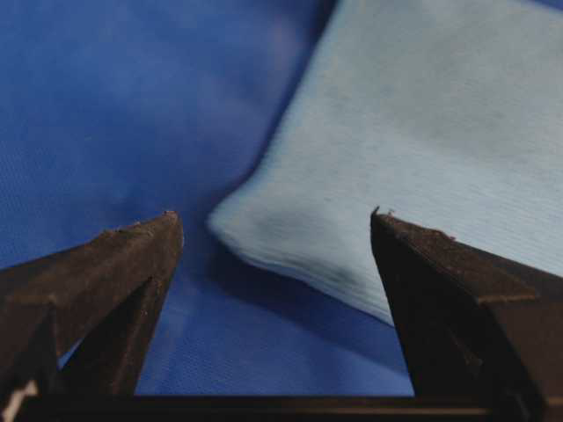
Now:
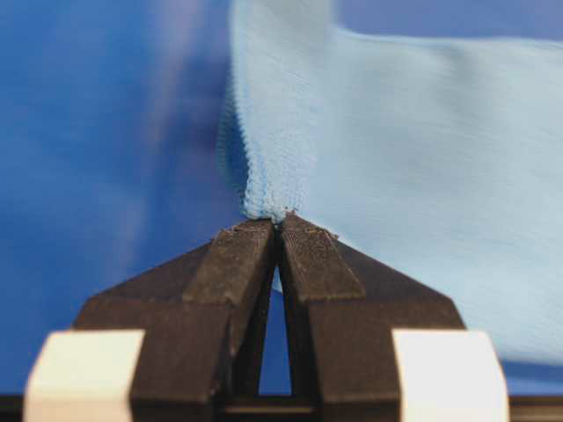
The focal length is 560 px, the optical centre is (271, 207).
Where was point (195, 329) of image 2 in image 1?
on the gripper
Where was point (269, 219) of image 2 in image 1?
moved
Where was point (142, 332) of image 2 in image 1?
on the gripper
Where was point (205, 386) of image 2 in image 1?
on the gripper
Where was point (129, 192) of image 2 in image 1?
[239, 109]
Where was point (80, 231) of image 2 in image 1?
[166, 140]
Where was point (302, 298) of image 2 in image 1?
on the gripper
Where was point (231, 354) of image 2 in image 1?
on the gripper
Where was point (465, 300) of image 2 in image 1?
out of view
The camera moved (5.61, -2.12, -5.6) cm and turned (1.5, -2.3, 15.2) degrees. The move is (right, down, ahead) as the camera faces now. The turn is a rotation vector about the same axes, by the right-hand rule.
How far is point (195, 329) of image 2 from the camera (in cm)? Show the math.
In image 1: it moves with the camera, so can't triangulate
Depth ≈ 8.8 cm
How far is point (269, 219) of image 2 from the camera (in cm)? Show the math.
In image 1: it moved, so can't triangulate
Depth ≈ 15.1 cm
